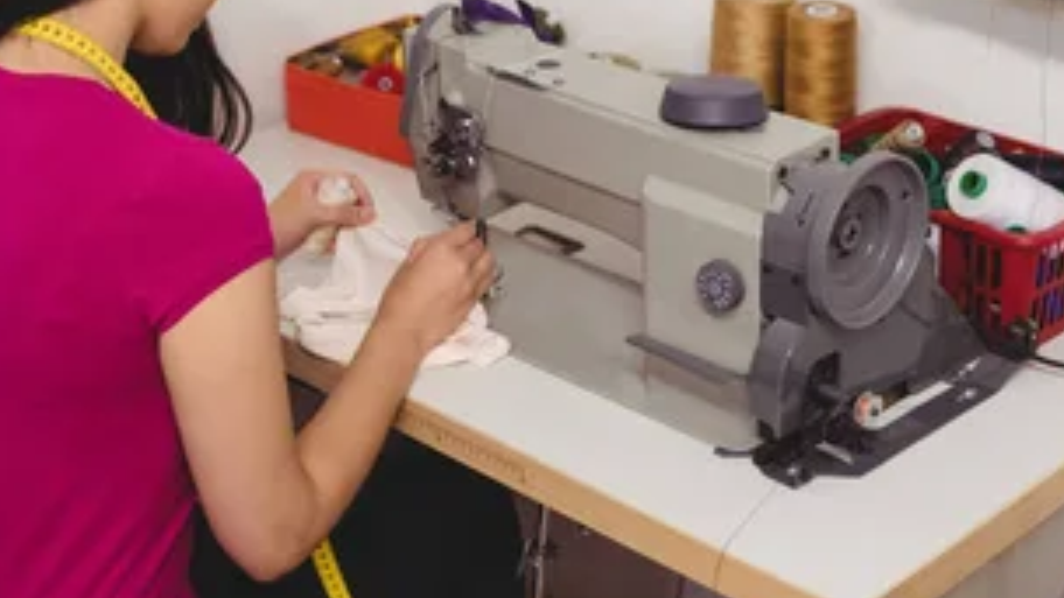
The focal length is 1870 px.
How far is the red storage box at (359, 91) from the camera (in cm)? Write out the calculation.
Opposite edges: (403, 15), (404, 166)
Physical span ≈ 18.6 cm
Span in the image = √((404 - 403)² + (166 - 15)²) = 151 px
Depth = focal length × physical span / span in the image = 1870 × 18.6 / 151 = 230.3 cm
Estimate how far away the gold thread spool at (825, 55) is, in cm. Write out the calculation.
Opposite edges: (820, 0), (820, 124)
Physical span ≈ 13.2 cm
Span in the image = 124 - 0 = 124 px
Depth = focal length × physical span / span in the image = 1870 × 13.2 / 124 = 199.1 cm
